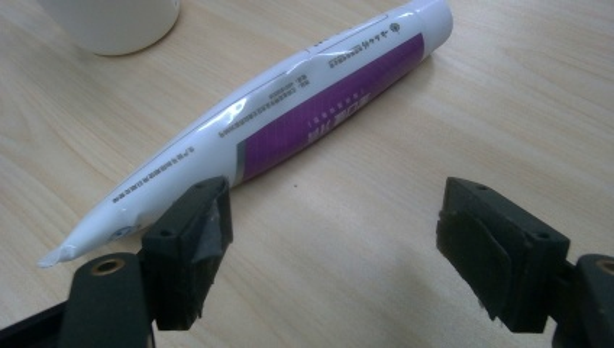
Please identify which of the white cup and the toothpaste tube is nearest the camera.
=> The toothpaste tube.
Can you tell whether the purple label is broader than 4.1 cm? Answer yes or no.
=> No.
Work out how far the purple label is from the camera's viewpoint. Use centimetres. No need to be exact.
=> 13 cm.
